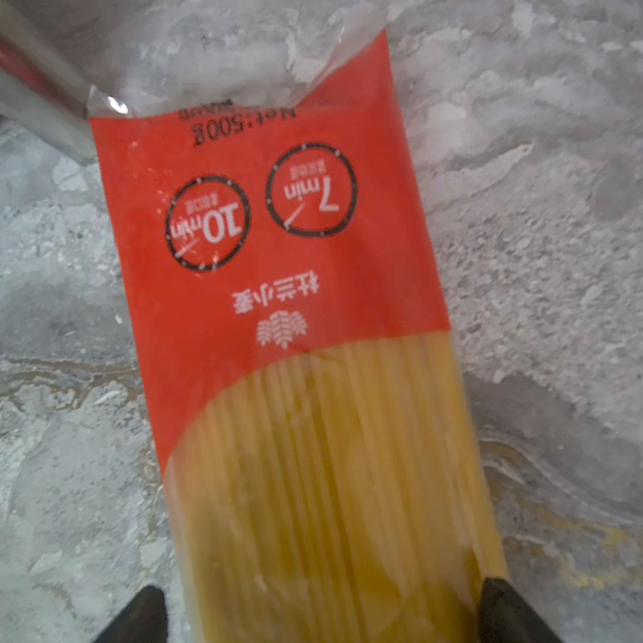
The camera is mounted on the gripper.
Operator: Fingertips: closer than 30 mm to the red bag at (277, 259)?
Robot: No
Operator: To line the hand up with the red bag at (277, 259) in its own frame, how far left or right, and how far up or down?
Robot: Left: 7 mm; up: 66 mm
